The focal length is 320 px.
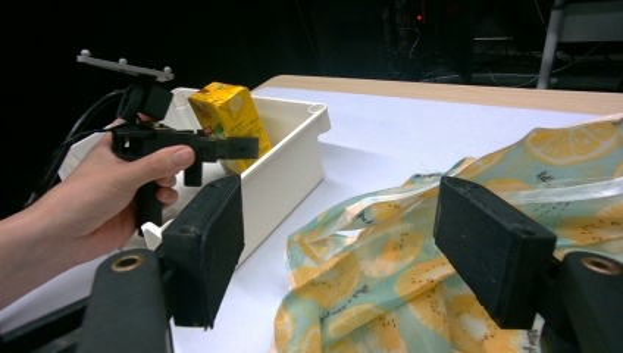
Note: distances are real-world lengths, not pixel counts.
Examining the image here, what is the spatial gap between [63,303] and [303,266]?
0.239 m

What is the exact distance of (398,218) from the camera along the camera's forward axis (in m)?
0.208

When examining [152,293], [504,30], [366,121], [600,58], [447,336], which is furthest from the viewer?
[504,30]

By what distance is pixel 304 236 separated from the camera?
21.3 cm

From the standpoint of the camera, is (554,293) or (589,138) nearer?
(554,293)

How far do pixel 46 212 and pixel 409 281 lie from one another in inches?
10.74

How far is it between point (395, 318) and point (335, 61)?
154.2 centimetres

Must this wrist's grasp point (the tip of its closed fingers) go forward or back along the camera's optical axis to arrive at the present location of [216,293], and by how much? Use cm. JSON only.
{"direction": "back", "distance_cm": 3.6}

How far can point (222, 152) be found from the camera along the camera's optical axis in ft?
0.992

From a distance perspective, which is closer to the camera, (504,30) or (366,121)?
(366,121)

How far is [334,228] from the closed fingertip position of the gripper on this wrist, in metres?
0.080

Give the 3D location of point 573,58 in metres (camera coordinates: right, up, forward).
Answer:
(1.239, 0.560, 1.487)

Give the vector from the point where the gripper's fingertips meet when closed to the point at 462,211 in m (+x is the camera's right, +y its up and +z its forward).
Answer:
(0.032, -0.001, -0.026)

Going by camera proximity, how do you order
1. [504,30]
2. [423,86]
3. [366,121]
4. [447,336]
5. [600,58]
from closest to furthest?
1. [447,336]
2. [366,121]
3. [423,86]
4. [600,58]
5. [504,30]

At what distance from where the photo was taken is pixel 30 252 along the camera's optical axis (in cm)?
24.5

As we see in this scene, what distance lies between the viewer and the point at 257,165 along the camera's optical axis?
0.832ft

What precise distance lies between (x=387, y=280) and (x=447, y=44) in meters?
1.804

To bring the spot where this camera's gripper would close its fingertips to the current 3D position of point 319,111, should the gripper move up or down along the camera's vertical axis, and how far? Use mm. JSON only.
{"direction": "up", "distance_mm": 71}

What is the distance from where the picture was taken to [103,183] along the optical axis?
259mm

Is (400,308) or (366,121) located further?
(366,121)

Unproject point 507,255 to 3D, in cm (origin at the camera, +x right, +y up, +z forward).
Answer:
(4.3, -1.7, 6.9)

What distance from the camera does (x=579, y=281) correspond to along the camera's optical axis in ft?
0.187

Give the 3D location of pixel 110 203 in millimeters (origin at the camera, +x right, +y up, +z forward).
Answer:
(-166, -22, 265)

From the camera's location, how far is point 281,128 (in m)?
0.365

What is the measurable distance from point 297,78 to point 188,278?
621mm

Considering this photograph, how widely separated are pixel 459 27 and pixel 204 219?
1.742m

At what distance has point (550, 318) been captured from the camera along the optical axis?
0.212 ft
